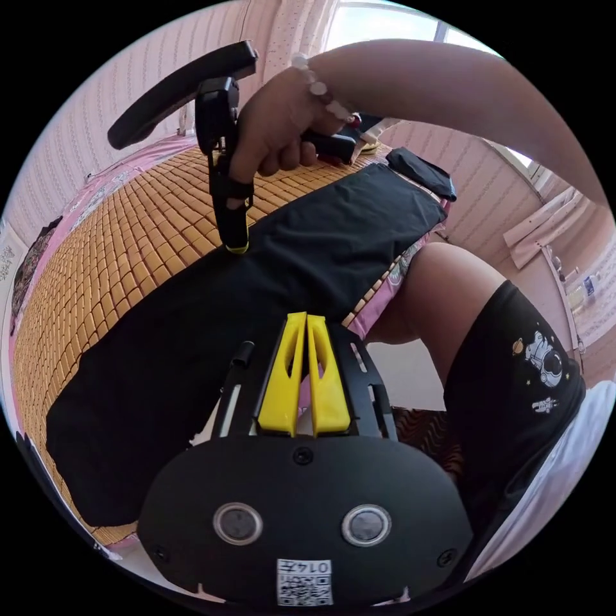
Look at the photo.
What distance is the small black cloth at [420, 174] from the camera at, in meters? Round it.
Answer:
about 0.39 m
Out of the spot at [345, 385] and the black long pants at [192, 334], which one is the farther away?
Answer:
the black long pants at [192, 334]
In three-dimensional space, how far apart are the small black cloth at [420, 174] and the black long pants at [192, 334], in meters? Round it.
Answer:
about 0.68 m
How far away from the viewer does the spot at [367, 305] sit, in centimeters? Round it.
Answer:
about 22 cm
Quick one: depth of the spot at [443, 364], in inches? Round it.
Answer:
about 8 in
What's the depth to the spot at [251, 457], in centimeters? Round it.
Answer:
about 4 cm
